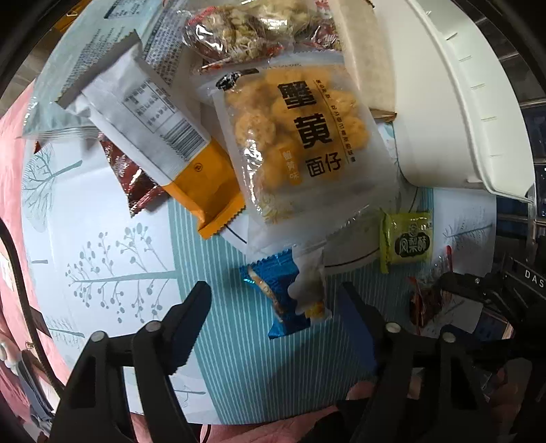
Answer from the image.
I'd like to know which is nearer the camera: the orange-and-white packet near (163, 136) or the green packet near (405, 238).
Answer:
orange-and-white packet
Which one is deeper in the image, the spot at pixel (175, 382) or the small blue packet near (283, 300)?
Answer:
spot at pixel (175, 382)
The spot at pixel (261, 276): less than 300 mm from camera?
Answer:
yes
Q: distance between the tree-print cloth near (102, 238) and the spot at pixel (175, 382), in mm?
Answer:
152
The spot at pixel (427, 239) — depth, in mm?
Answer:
146
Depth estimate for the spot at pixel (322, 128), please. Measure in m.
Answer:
0.10
